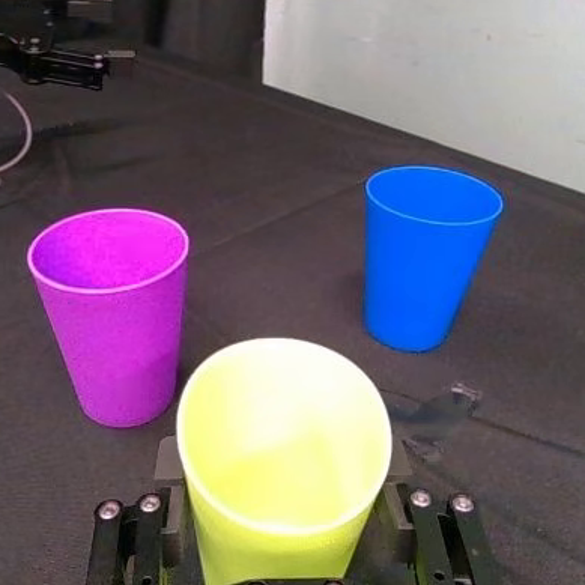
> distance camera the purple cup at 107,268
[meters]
approx. 0.27 meters
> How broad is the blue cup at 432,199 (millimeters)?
approx. 52 millimeters
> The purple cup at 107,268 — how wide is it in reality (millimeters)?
approx. 51 millimeters
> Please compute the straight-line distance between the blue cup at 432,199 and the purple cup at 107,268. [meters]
approx. 0.17 meters
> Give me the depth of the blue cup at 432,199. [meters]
approx. 0.31 meters
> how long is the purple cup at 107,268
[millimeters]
approx. 94 millimeters
